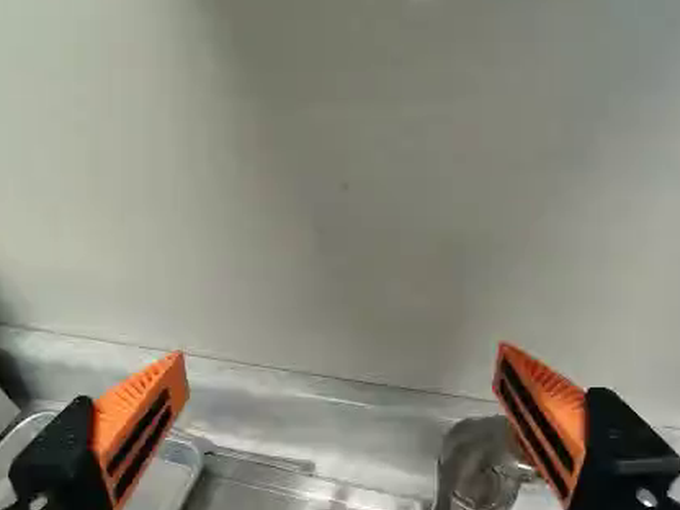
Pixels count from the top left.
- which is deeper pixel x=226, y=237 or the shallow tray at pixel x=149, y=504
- the shallow tray at pixel x=149, y=504
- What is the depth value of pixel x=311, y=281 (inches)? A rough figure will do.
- approximately 13 in
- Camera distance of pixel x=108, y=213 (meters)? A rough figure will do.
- approximately 0.33 m
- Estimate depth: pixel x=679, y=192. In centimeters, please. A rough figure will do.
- approximately 22 cm
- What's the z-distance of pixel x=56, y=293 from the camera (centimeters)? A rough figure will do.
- approximately 40 cm
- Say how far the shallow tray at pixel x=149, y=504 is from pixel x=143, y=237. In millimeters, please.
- approximately 266 mm
